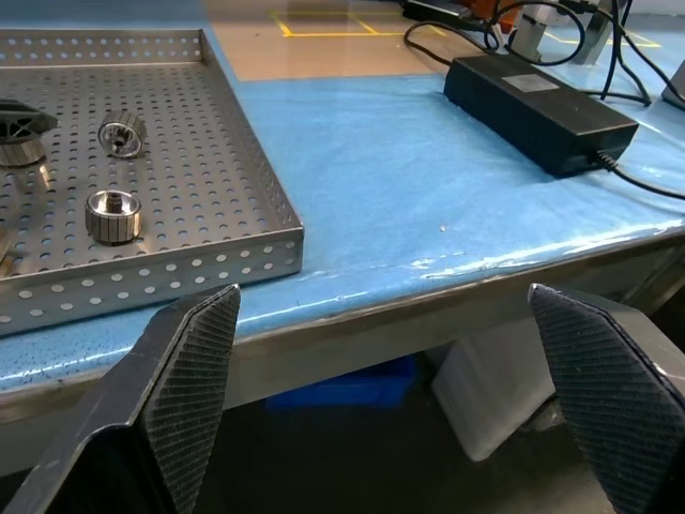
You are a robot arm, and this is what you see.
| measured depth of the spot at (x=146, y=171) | 36.8 centimetres |
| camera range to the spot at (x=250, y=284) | 28.7 centimetres |
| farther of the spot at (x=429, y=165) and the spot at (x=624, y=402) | The spot at (x=429, y=165) |
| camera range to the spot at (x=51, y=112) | 41.8 centimetres |
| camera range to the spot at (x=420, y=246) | 33.6 centimetres |
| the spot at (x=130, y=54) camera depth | 50.9 centimetres |
